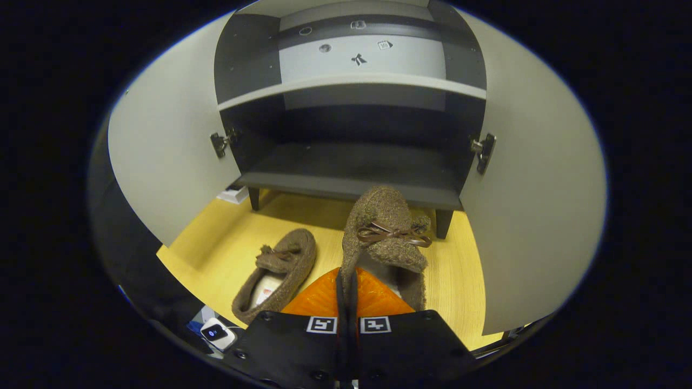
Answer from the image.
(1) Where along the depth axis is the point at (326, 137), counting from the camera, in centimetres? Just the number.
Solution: 48.8
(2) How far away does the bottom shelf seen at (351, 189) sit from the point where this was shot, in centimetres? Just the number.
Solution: 27.4
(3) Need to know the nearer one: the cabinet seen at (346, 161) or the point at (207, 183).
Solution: point at (207, 183)
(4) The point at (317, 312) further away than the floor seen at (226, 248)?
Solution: No
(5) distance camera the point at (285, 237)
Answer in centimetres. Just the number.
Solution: 27.7
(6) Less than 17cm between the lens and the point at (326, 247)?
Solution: No
